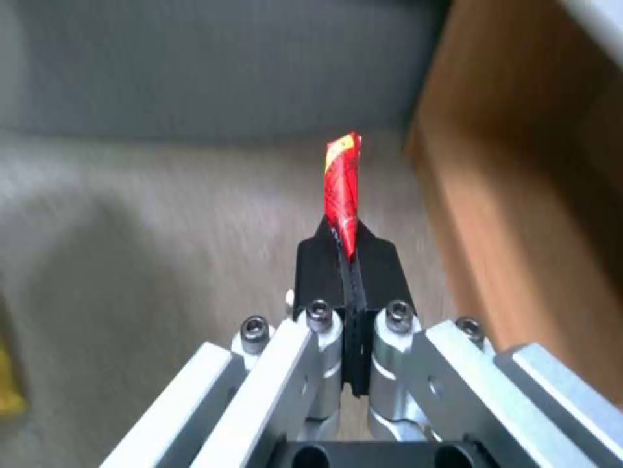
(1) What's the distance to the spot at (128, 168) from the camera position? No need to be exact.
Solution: approx. 50cm
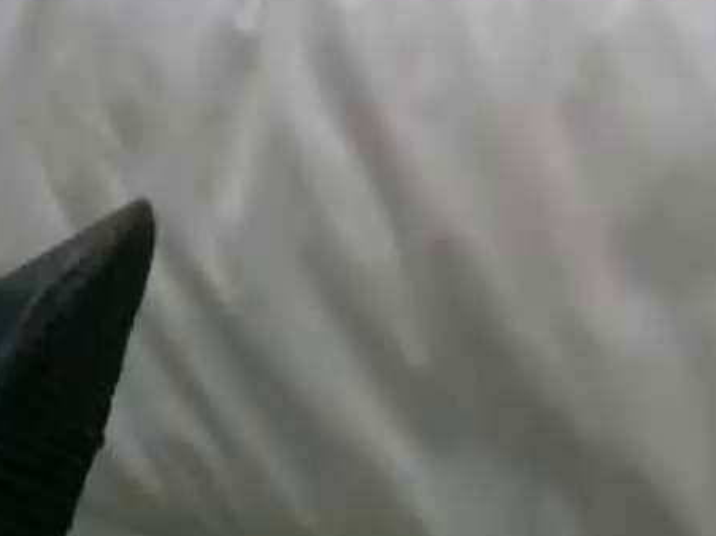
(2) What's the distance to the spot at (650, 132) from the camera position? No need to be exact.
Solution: approx. 27cm
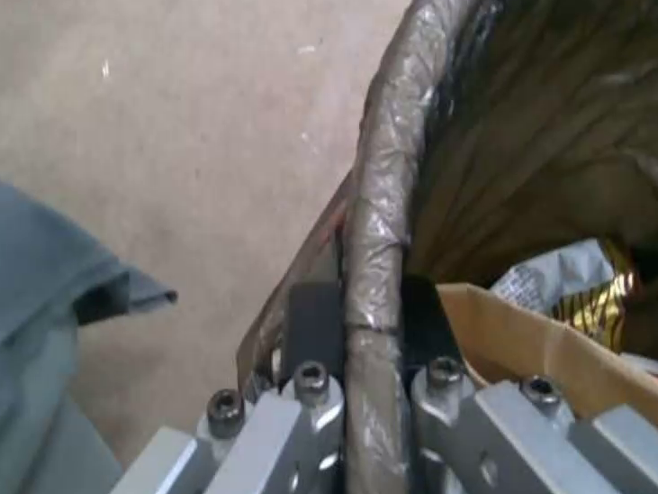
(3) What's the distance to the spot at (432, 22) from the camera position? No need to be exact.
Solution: approx. 13cm
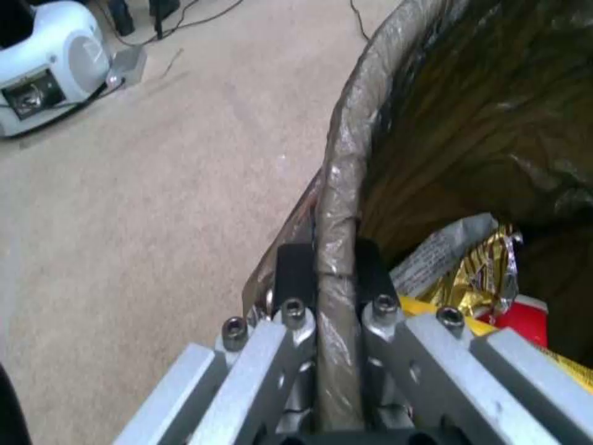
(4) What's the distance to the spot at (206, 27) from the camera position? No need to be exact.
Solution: approx. 147cm
